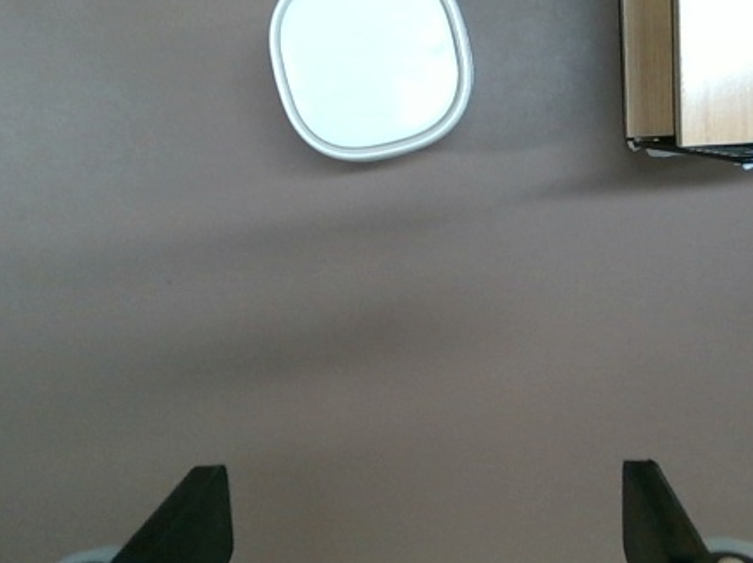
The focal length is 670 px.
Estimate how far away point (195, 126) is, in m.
0.584
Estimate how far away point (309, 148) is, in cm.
58.8
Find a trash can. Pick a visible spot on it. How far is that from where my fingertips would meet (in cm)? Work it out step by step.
Where the fingertips would meet: at (432, 456), depth: about 15.5 cm
Trash can: at (373, 61), depth: about 44.5 cm
Forward = object depth - fingertip depth = 44.5 - 15.5 = 29.0 cm
Right of the fingertips: about -5.8 cm
Down from the fingertips: about -16.6 cm
Straight-line distance = sqrt(forward^2 + right^2 + down^2) = sqrt(29.0^2 + (-5.8)^2 + (-16.6)^2) = 33.9 cm
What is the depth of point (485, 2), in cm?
56.9
